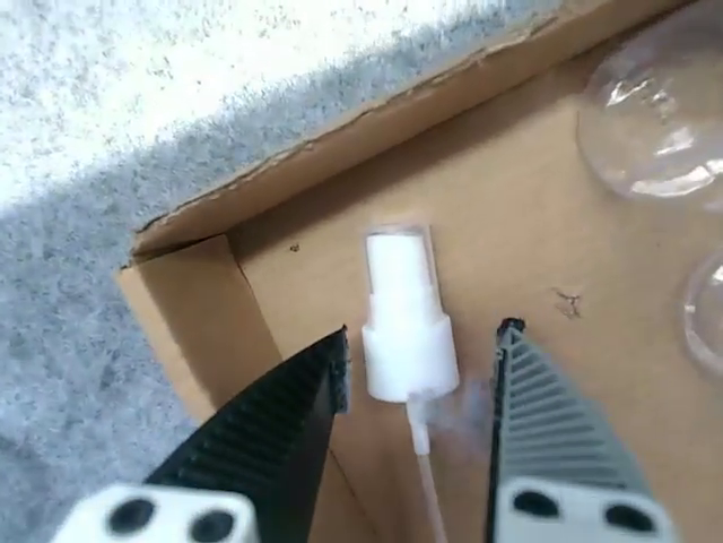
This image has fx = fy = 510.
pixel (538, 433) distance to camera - 9.8 cm
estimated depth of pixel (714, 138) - 11.7 cm
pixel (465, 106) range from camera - 11.6 cm
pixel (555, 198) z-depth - 12.4 cm
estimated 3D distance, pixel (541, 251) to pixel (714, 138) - 4.5 cm
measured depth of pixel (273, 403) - 10.3 cm
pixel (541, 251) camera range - 12.7 cm
